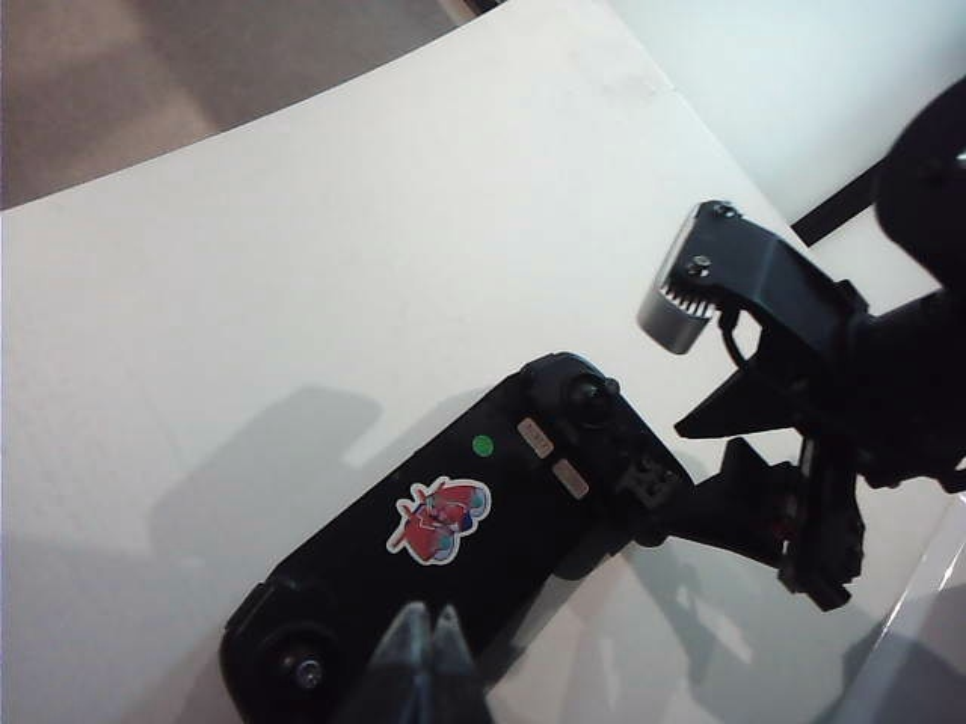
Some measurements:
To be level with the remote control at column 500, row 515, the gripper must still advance 16.8 cm.
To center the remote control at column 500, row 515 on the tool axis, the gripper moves 1.0 cm to the right and 12.6 cm down.
